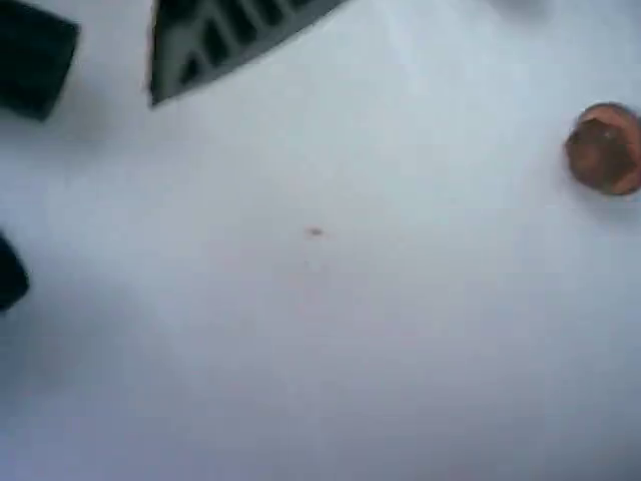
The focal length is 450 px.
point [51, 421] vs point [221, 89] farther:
point [221, 89]
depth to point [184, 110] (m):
0.095
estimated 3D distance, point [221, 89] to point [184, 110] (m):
0.010
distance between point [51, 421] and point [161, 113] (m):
0.059
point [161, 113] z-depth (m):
0.093
